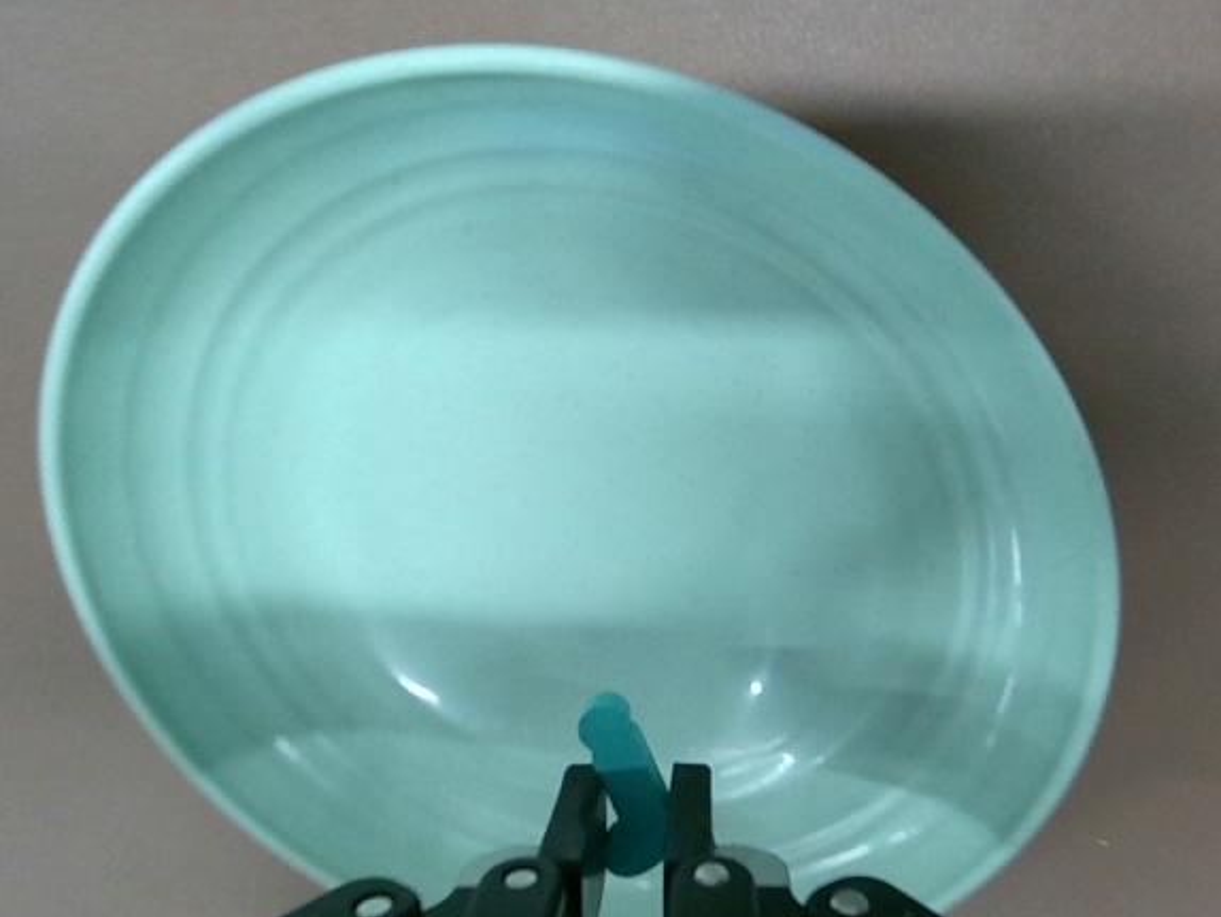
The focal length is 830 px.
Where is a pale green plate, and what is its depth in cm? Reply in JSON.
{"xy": [573, 384], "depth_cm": 15.4}
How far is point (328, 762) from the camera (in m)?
0.195
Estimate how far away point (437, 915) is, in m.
0.116
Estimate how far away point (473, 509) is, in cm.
17.0
